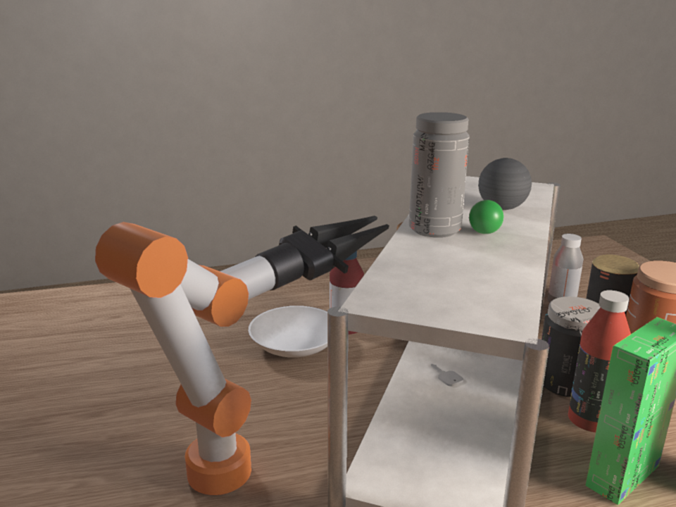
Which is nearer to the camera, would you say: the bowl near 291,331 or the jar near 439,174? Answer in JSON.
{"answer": "jar"}

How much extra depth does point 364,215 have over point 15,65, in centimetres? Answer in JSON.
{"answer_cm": 75.9}

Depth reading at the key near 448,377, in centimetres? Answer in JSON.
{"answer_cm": 84.5}

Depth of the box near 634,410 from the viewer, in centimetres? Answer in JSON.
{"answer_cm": 62.3}

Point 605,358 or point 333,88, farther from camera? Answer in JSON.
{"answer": "point 333,88"}

